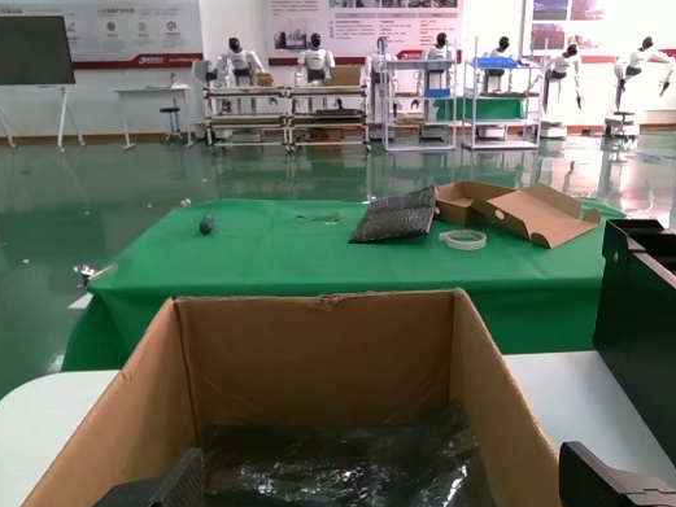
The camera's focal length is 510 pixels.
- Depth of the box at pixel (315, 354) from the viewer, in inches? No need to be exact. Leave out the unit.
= 17
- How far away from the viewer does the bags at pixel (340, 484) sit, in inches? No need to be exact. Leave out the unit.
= 14
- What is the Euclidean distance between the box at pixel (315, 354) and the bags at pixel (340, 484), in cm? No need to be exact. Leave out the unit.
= 11
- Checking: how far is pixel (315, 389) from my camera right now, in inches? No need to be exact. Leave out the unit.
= 18
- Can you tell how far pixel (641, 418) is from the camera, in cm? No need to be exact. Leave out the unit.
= 49
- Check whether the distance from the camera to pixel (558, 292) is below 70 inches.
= Yes
